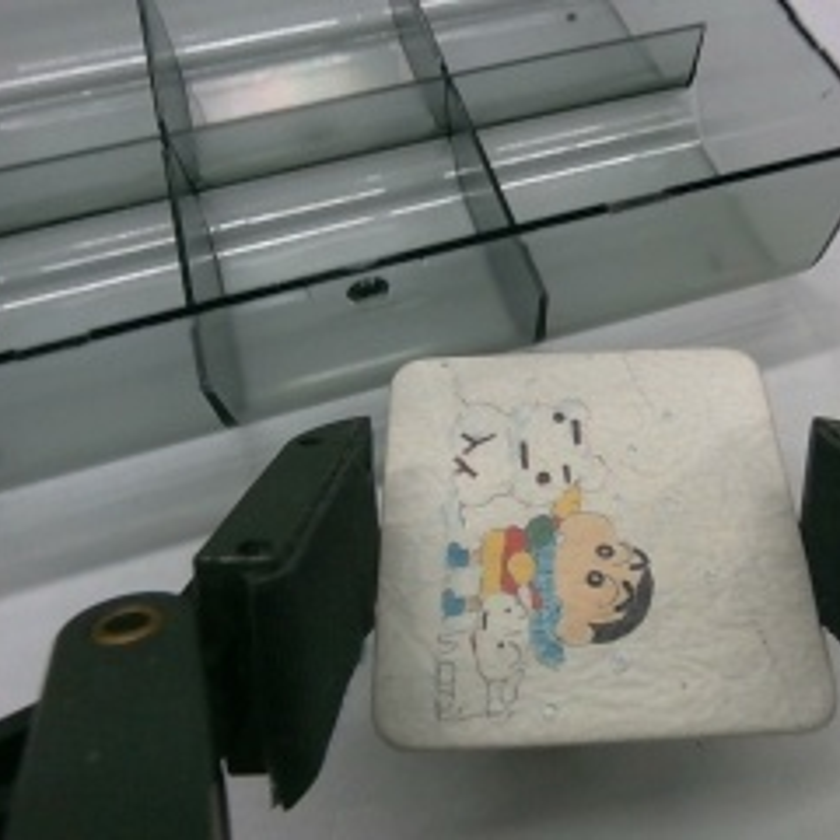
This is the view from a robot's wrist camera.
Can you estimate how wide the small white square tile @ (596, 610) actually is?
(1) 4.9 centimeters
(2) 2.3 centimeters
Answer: (1)
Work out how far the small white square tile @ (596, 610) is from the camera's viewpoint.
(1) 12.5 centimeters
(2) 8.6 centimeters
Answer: (2)
